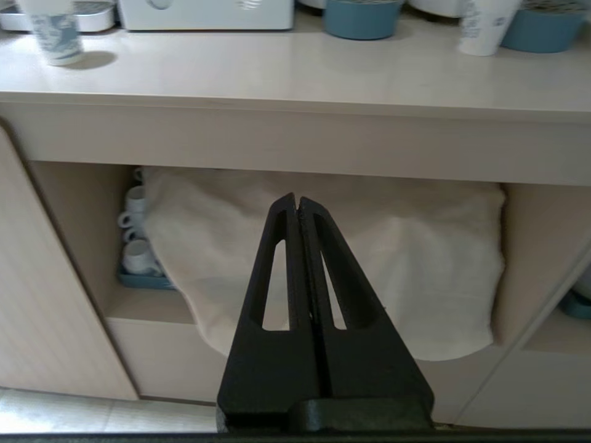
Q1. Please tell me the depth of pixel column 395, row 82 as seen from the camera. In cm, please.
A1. 51.6

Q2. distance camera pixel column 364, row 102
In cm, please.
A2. 46.8

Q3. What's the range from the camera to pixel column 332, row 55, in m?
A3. 0.584

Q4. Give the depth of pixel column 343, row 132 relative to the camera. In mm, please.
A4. 496

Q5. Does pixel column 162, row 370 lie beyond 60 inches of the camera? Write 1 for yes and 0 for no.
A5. 0

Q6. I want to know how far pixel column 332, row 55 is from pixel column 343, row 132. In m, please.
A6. 0.159

